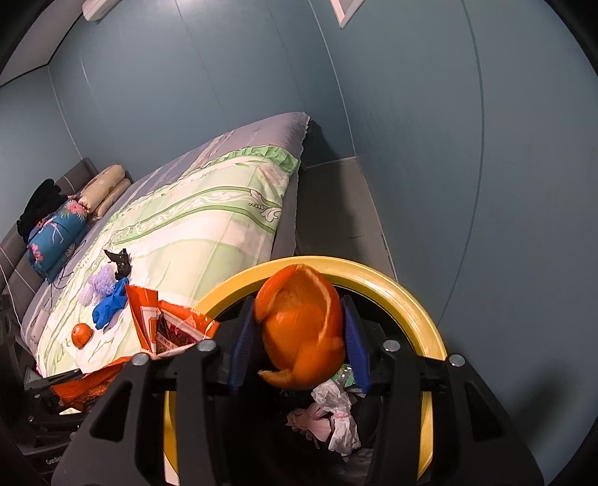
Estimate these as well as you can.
The distance from the camera to the blue glove near (108, 307) is 0.313m.
Along the camera's viewing axis, the bed near (194, 224) is 0.430m out.
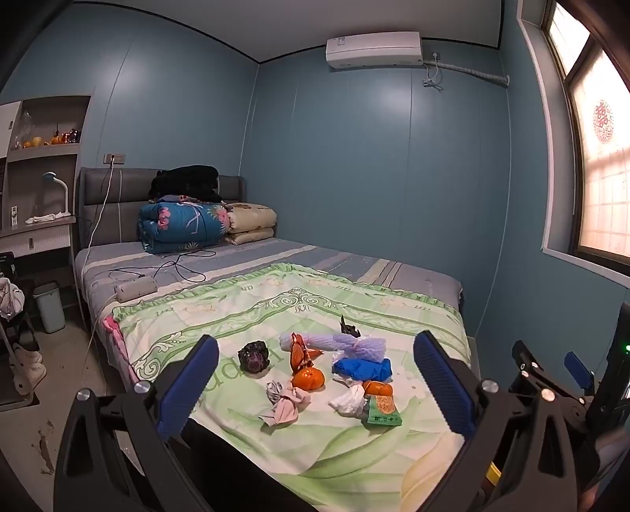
The distance from the camera to the orange peel near (308, 379) is 0.442m.
Along the camera's viewing axis, the green quilt near (275, 303) is 0.858m out.
